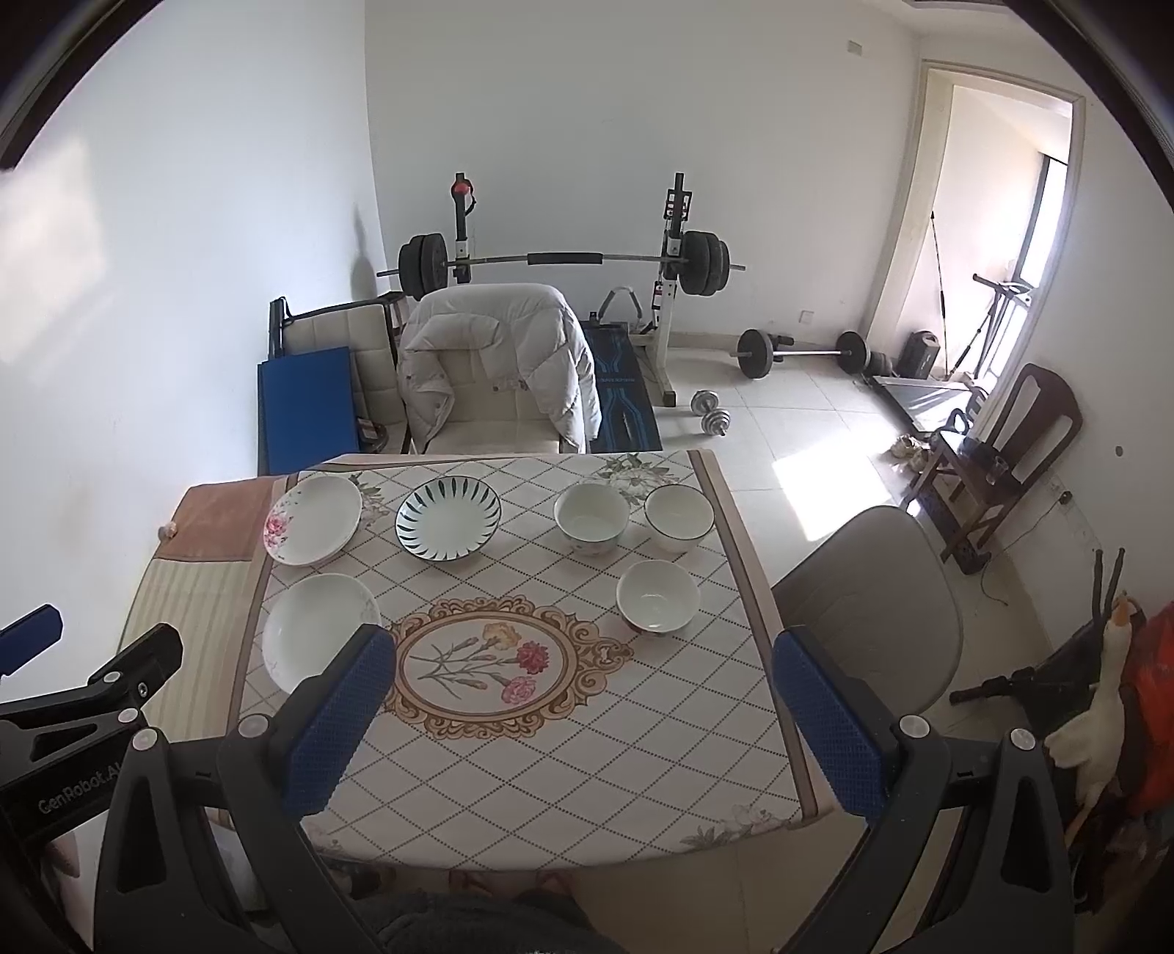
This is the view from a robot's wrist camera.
The estimated depth of the red-footed bowl at (657,596) from the camera is 66.1 cm.
The estimated width of the floral bowl at (591,516) is 12.0 cm.
Ranking the dark-rimmed bowl at (679,518) and the white jacket at (500,353) by depth, the farther comes out as the white jacket.
The floral bowl at (591,516) lies at roughly 76.1 cm from the camera.
